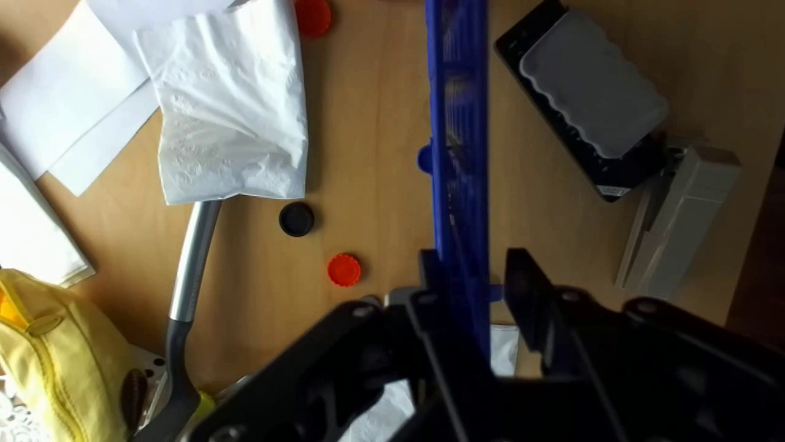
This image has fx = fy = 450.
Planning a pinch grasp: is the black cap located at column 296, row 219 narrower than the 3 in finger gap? Yes
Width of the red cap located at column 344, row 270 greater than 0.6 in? Yes
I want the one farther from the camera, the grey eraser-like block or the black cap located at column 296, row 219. black cap
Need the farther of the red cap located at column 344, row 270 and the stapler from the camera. red cap
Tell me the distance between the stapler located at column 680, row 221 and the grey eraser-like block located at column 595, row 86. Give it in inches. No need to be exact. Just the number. 5
